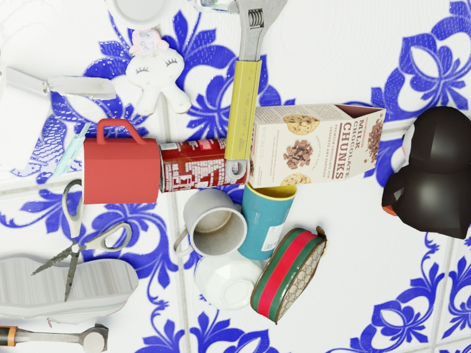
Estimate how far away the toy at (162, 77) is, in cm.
69.5
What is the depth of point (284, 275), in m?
0.826
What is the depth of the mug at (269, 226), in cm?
81.2
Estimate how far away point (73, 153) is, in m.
0.678
